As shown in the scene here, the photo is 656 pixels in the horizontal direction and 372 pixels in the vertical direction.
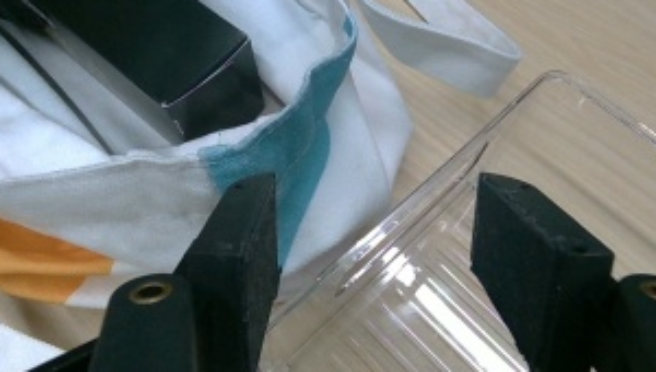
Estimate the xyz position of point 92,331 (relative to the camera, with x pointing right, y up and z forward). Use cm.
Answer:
(-9.5, -5.9, 19.4)

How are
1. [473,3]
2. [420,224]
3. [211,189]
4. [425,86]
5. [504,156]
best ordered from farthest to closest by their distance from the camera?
[473,3], [425,86], [504,156], [420,224], [211,189]

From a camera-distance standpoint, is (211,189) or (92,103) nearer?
(211,189)

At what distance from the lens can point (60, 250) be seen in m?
0.175

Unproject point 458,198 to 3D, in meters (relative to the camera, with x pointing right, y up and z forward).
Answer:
(0.065, -0.006, 0.238)

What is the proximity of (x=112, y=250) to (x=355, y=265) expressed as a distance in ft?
0.335

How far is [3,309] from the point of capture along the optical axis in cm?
19.6

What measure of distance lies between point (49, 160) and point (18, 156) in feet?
0.045

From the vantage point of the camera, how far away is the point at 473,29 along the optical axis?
0.900ft

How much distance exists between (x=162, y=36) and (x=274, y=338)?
0.137 meters

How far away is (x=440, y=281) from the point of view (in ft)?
0.708

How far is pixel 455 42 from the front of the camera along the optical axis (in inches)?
7.79

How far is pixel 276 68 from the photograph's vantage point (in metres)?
0.219

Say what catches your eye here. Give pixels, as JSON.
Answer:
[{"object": "clear plastic tray", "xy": [442, 298]}]

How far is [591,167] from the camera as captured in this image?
0.835 ft

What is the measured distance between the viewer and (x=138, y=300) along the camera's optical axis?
6.8 cm

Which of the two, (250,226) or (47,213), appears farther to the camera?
(47,213)

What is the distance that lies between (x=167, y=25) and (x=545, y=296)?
0.190 m
